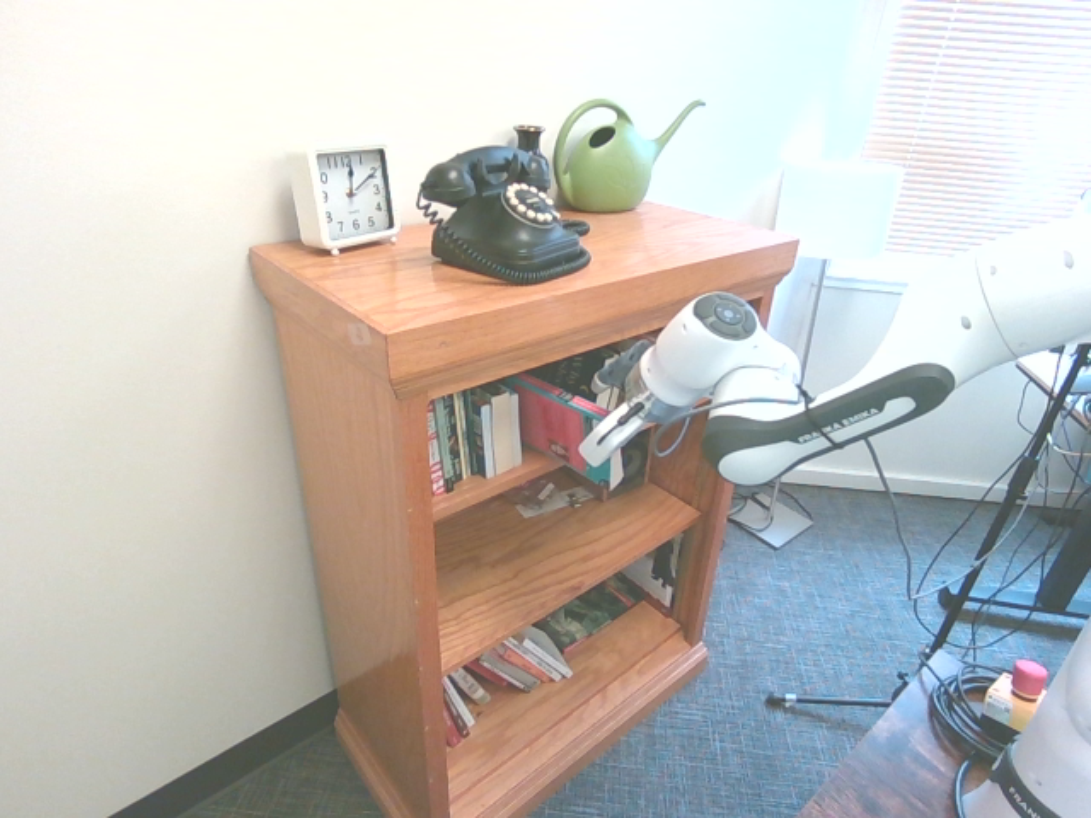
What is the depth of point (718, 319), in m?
0.739
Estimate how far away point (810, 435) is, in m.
0.694
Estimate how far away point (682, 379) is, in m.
0.784
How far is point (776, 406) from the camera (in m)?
0.743
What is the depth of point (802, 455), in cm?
71.9
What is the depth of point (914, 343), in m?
0.632
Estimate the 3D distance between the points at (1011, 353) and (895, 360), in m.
0.096
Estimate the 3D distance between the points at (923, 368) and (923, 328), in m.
0.038
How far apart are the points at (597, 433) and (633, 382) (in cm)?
7.7
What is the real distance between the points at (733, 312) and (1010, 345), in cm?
25.3
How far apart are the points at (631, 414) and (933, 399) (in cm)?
32.4
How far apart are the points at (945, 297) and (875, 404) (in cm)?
11.2
